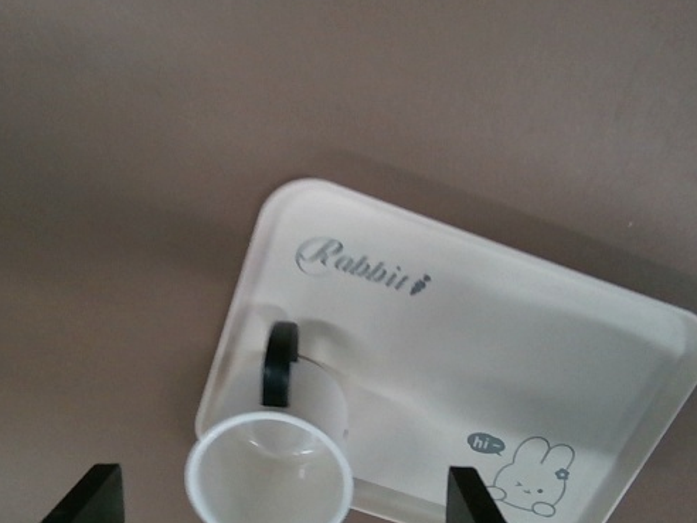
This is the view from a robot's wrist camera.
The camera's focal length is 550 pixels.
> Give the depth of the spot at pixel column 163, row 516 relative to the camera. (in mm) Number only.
417
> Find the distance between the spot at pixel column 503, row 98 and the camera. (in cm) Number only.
33.3
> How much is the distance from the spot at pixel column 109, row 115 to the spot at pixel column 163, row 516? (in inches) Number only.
11.9
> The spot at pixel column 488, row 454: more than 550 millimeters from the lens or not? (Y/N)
N.
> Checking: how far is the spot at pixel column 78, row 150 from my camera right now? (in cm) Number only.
34.0
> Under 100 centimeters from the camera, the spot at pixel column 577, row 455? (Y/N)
Y.
